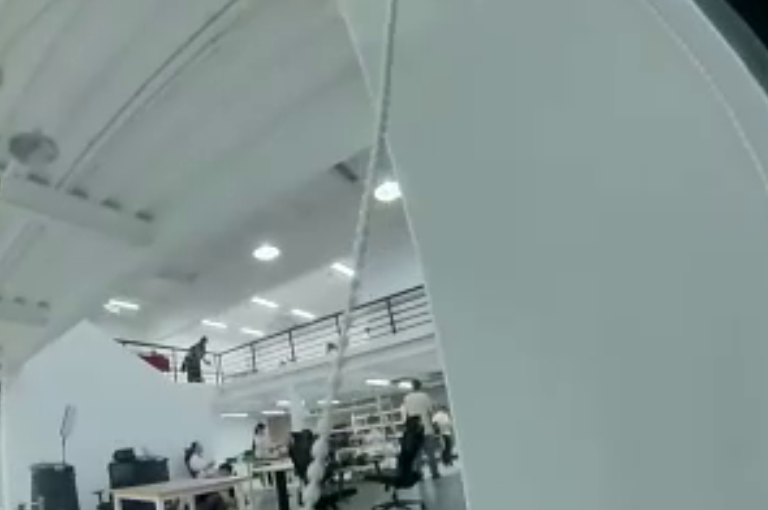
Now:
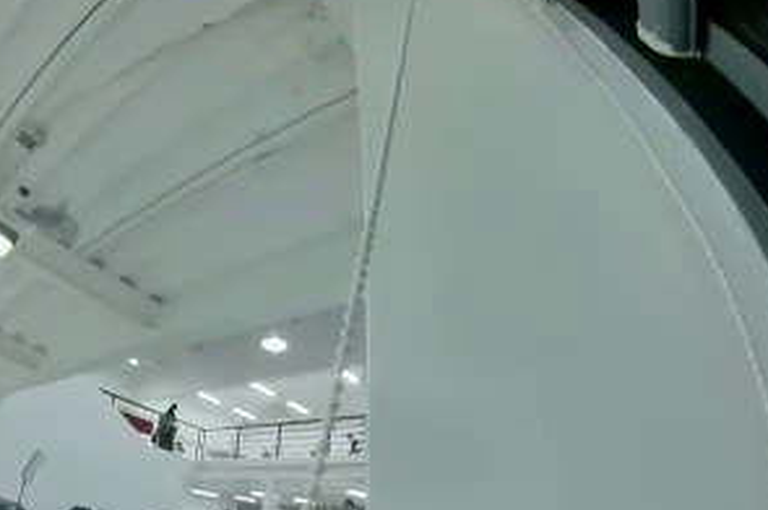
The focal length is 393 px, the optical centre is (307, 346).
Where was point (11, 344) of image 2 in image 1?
[15, 308]
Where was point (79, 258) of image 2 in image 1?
[60, 193]
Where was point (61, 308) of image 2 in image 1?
[53, 254]
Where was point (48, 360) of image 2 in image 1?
[54, 313]
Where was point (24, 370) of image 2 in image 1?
[35, 329]
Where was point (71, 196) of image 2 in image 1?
[39, 130]
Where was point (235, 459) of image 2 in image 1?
[254, 374]
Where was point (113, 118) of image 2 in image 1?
[64, 38]
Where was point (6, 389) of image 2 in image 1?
[21, 357]
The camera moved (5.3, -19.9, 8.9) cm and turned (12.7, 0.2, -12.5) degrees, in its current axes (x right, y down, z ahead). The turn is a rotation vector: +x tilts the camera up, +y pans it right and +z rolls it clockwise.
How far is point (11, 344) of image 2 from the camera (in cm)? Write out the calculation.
Match in image 1: (15, 308)
Lens distortion: too large to triangulate
Depth ≈ 297.3 cm
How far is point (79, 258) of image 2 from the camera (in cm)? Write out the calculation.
Match in image 1: (60, 193)
Lens distortion: too large to triangulate
Depth ≈ 194.7 cm
